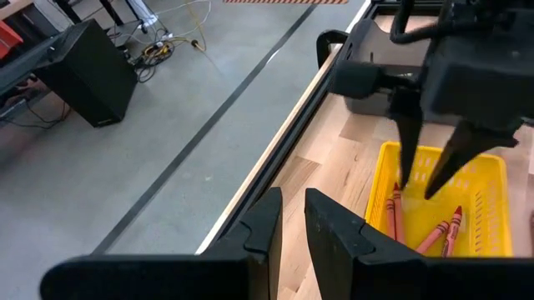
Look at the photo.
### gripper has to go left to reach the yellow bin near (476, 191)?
no

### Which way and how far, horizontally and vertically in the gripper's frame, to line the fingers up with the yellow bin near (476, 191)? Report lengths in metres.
right by 0.211 metres and down by 0.082 metres

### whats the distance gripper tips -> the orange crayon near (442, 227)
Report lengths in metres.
0.250 metres

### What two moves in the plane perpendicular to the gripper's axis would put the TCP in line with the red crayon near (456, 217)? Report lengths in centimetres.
right by 18.8 centimetres and down by 10.6 centimetres

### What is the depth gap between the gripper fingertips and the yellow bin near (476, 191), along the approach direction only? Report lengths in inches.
6.3 inches

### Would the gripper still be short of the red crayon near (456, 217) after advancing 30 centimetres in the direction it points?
no

